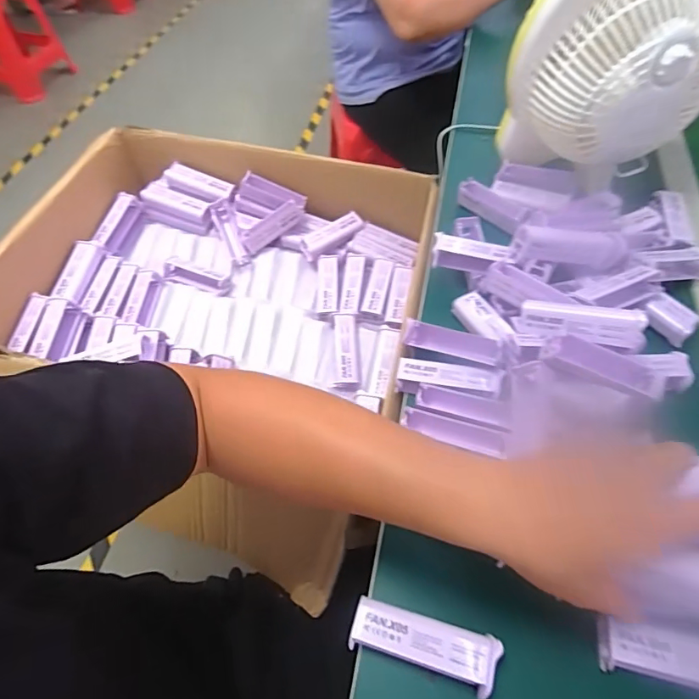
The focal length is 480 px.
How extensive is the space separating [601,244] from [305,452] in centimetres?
40.4

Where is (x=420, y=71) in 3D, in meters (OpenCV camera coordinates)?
(0.172, -0.674, 1.157)

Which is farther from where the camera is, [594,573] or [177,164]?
[177,164]

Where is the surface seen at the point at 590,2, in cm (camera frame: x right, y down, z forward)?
(25.4, -36.6, 50.2)

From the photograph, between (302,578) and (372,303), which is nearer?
(302,578)

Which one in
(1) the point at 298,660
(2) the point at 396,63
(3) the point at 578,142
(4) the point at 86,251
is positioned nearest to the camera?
(1) the point at 298,660

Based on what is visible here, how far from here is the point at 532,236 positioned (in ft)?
1.617

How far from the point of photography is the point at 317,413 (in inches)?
13.10

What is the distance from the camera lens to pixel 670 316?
49.1 centimetres

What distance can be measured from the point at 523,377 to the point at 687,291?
0.271m

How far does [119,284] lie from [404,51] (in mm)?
866

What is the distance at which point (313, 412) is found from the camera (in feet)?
1.093

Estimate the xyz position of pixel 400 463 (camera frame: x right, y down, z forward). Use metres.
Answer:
(0.033, 0.074, 0.310)

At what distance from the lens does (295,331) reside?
664mm

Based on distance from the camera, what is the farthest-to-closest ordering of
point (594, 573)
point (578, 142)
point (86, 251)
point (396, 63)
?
point (396, 63) → point (86, 251) → point (578, 142) → point (594, 573)

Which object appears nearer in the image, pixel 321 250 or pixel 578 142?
pixel 578 142

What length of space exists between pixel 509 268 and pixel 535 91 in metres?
0.239

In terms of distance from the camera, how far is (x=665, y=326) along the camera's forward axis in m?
0.492

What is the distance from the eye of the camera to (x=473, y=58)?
0.947 m

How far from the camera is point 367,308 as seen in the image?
0.663 metres

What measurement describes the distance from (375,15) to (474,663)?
1213 mm

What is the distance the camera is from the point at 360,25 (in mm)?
1098

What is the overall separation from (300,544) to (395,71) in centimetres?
109.2
